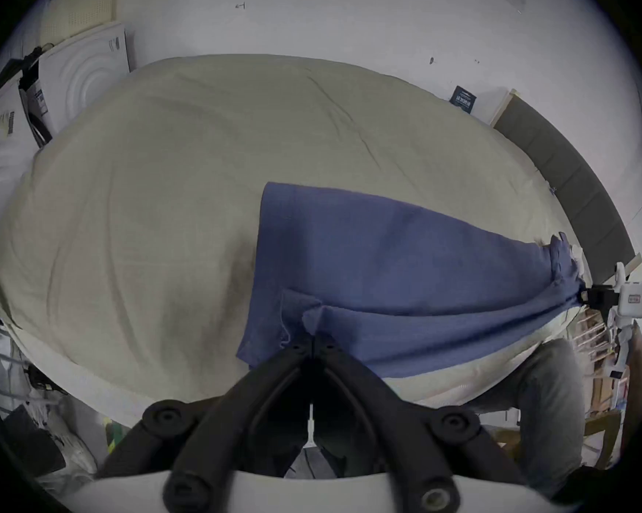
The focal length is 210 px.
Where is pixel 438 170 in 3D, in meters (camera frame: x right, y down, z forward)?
(0.190, -0.137, 0.283)

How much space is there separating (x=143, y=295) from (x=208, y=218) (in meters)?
0.087

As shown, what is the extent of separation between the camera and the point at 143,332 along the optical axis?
113mm

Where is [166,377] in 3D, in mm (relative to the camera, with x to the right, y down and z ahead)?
(-110, 89, 105)

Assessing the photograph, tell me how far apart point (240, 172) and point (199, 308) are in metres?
0.139

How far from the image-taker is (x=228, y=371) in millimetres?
121

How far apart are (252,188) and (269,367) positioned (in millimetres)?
162

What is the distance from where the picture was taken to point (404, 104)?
17.47 inches

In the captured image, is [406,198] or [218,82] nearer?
[406,198]

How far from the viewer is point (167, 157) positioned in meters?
0.184

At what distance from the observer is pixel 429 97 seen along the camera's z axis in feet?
2.220

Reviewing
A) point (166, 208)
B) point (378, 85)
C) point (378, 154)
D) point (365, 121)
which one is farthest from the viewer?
point (378, 85)

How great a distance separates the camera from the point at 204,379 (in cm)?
11.4

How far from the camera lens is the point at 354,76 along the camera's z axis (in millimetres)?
524

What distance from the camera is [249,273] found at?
0.151m

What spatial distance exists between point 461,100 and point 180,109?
4.613ft

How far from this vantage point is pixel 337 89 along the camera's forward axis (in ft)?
1.260

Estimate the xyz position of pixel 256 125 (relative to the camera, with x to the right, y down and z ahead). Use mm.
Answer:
(-88, -179, 238)

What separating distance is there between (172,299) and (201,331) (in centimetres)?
3.3

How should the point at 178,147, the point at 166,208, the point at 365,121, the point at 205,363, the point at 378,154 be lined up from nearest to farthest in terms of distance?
1. the point at 205,363
2. the point at 166,208
3. the point at 178,147
4. the point at 378,154
5. the point at 365,121

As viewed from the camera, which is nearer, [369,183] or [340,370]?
[340,370]

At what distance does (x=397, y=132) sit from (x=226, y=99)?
0.310m

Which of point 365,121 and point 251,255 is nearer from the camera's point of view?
point 251,255
